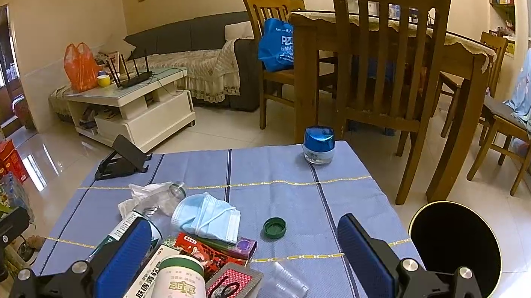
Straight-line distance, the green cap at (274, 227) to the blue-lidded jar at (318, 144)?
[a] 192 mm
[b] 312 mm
a
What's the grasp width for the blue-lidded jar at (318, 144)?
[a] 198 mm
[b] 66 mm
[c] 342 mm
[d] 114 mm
b
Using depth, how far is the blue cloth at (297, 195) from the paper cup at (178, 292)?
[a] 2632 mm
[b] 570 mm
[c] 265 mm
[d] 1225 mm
c
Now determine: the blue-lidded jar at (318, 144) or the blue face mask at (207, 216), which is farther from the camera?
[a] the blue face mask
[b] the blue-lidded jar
b
